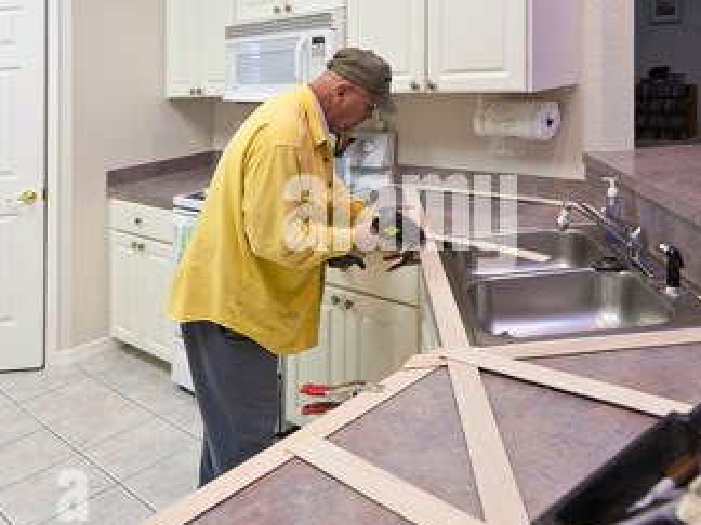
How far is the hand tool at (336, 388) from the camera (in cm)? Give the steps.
Opposite edges: (299, 390), (383, 386)
Real size parallel to the image plane ≈ 15.9 cm
Size in the image = √((383 - 299)² + (390 - 386)²) = 84 px
Focal length ≈ 660 px
Depth = focal length × real size / size in the image = 660 × 15.9 / 84 = 124.9 cm
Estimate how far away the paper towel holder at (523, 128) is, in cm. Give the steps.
Opposite edges: (473, 119), (561, 124)
Real size parallel to the image plane ≈ 37.9 cm
Size in the image = √((561 - 473)² + (124 - 119)²) = 88 px
Depth = focal length × real size / size in the image = 660 × 37.9 / 88 = 284.2 cm
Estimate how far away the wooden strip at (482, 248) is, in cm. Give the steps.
Opposite edges: (429, 235), (550, 259)
Real size parallel to the image plane ≈ 39.0 cm
Size in the image = √((550 - 429)² + (259 - 235)²) = 123 px
Depth = focal length × real size / size in the image = 660 × 39.0 / 123 = 209.3 cm
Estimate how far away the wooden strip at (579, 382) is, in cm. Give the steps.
Opposite edges: (442, 349), (682, 412)
Real size parallel to the image plane ≈ 38.0 cm
Size in the image = √((682 - 442)² + (412 - 349)²) = 248 px
Depth = focal length × real size / size in the image = 660 × 38.0 / 248 = 101.1 cm
